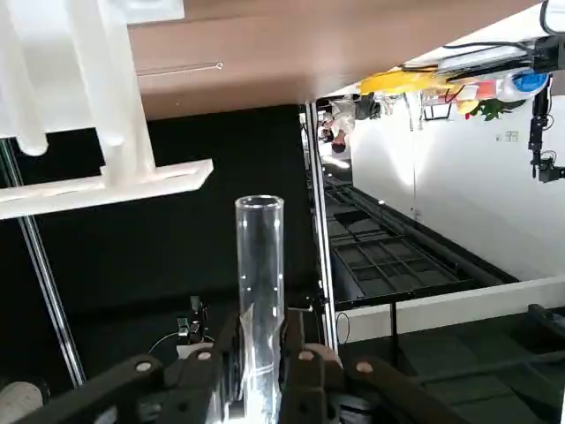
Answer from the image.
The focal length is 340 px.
closer one (the spot at pixel (74, 200), the spot at pixel (281, 121)) = spot at pixel (74, 200)
the spot at pixel (221, 402) z-depth (mm) = 109
depth to the spot at pixel (302, 139) (mm) = 1390
